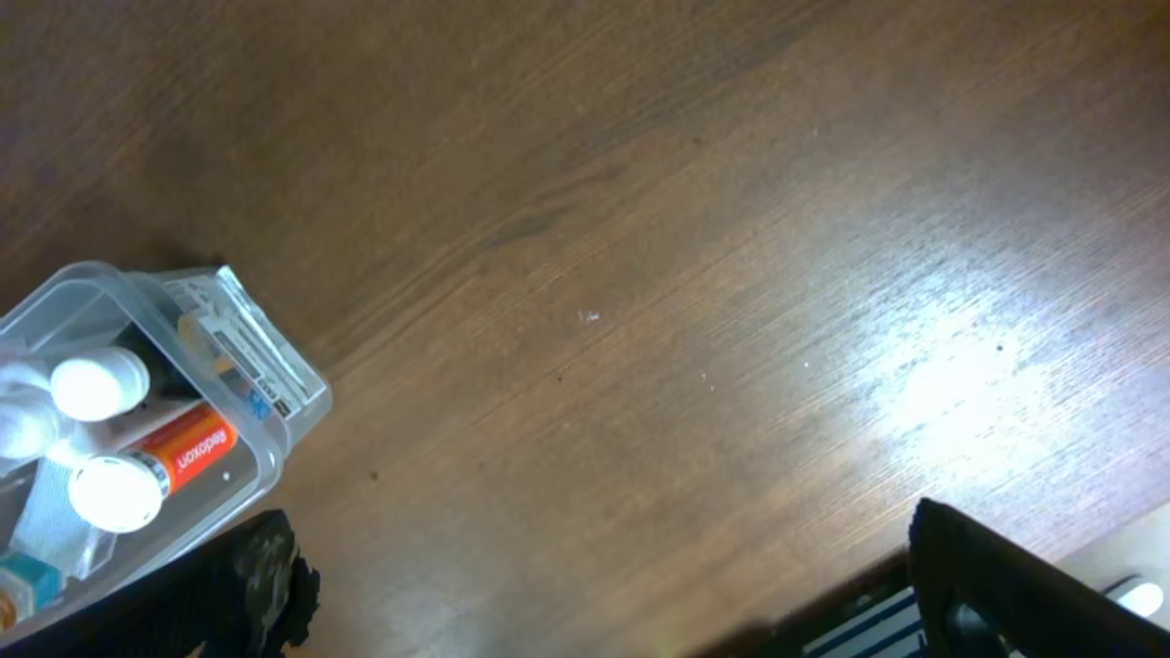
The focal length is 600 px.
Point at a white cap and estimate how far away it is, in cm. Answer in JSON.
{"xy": [99, 382], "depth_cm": 25.2}
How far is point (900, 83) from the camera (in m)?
0.326
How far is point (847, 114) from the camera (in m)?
0.330
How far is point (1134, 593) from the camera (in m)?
0.394
